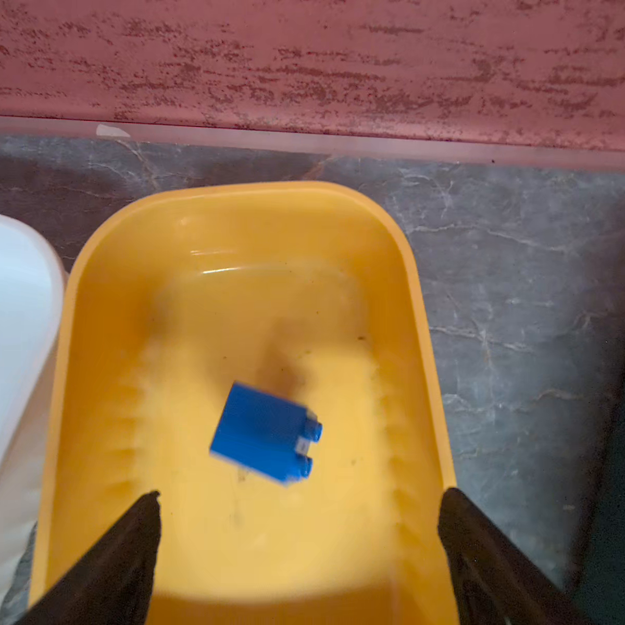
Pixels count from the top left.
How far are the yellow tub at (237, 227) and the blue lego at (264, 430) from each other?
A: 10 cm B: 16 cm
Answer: A
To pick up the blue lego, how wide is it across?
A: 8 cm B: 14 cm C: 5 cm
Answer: C
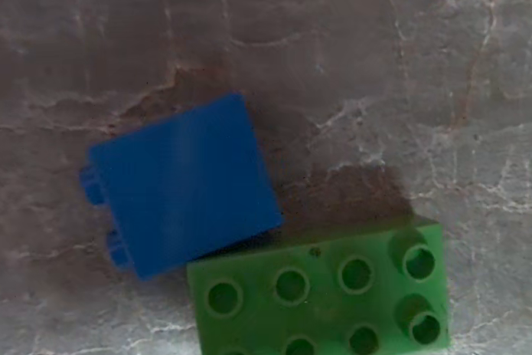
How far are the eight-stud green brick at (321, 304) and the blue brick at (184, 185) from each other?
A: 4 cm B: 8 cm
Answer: A
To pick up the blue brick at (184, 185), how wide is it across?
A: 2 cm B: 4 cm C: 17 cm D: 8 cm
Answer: B
